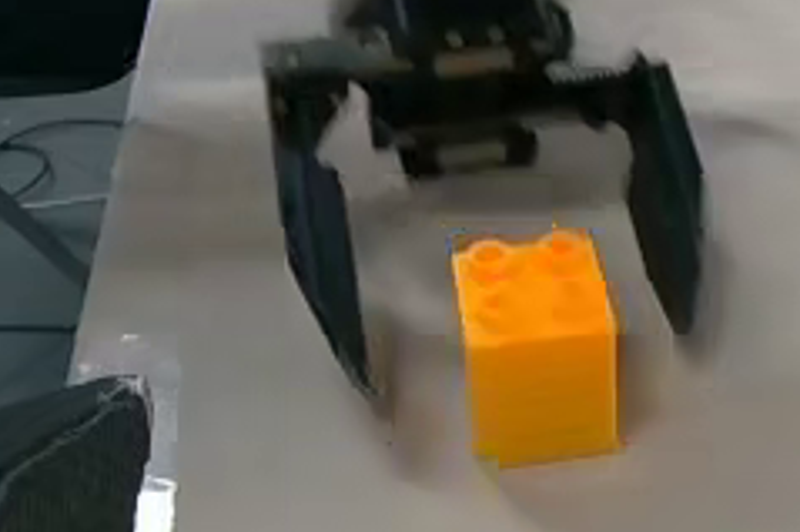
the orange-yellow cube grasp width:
3 cm
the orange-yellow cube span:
5 cm
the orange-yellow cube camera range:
26 cm
